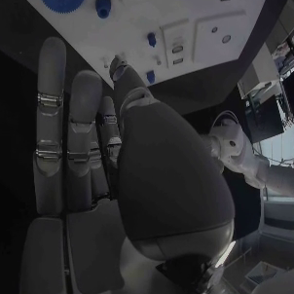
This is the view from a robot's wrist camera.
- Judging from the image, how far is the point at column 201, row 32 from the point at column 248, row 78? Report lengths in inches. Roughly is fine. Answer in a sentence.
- The actual distance between the point at column 201, row 32 and the point at column 248, row 78 is close to 61 inches.
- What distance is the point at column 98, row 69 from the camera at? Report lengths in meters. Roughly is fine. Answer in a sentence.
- The camera is separated from the point at column 98, row 69 by 0.25 meters.
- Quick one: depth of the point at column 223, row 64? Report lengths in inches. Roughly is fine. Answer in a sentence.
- Along the camera's viewing axis, the point at column 223, row 64 is 13 inches out.
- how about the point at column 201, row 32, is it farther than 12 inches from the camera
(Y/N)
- N
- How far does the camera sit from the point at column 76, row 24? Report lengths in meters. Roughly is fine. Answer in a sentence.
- Relative to the camera, the point at column 76, row 24 sits at a depth of 0.14 meters.
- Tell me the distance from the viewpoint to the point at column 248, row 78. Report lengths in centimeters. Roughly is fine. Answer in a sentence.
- The point at column 248, row 78 has a depth from the camera of 119 centimeters.
